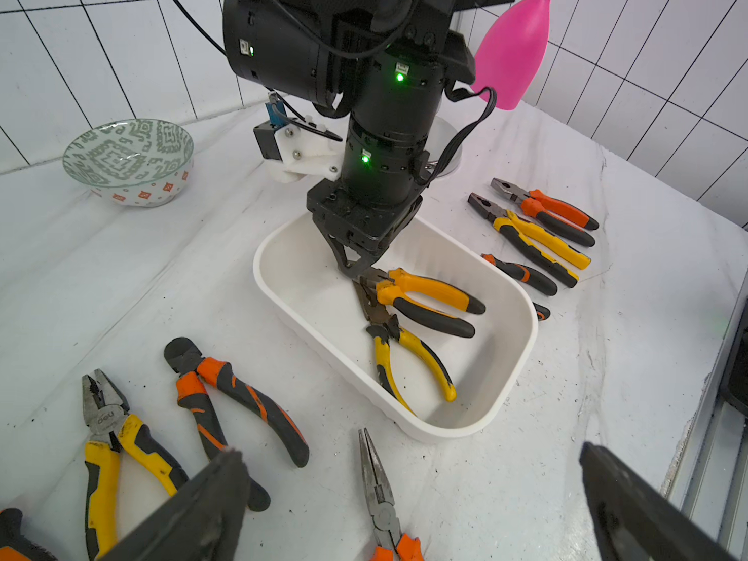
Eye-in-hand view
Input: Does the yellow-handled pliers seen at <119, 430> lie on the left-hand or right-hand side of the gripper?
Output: left
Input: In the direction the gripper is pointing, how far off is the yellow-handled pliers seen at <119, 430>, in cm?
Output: 10.9 cm
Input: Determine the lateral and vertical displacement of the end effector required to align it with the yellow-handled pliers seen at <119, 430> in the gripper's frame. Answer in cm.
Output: 20.8 cm left, 12.2 cm down
